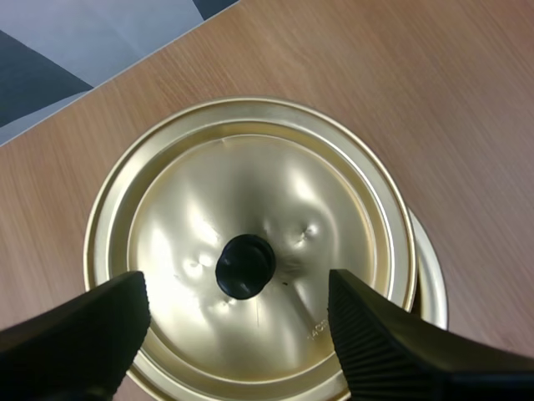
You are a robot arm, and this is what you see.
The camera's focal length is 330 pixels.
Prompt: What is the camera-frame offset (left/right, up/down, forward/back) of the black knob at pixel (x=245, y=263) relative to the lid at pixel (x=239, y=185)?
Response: 0.5 centimetres right, 3.8 centimetres down, 2.5 centimetres back.

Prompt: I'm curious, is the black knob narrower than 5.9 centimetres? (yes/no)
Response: Yes.

